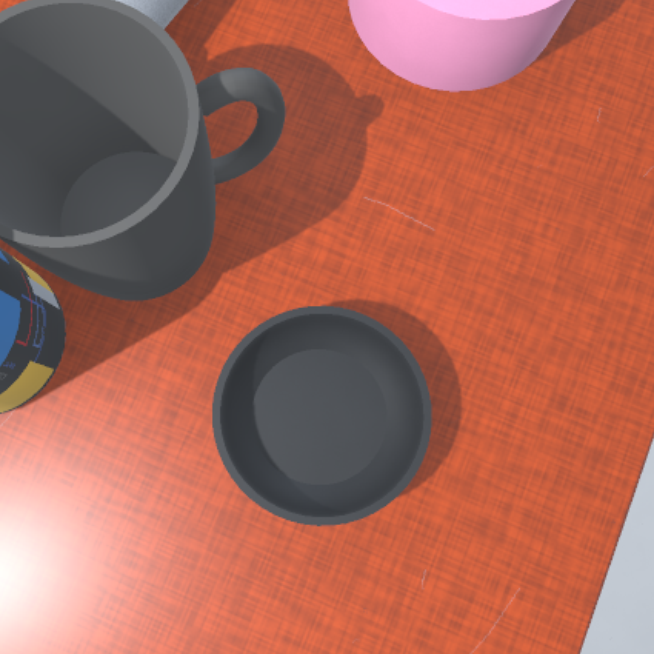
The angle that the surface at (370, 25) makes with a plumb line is 0°.
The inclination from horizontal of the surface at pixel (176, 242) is 88°.
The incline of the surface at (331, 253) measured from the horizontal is 0°.
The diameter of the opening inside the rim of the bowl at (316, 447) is 8 centimeters.
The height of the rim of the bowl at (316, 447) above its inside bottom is 2 centimeters.
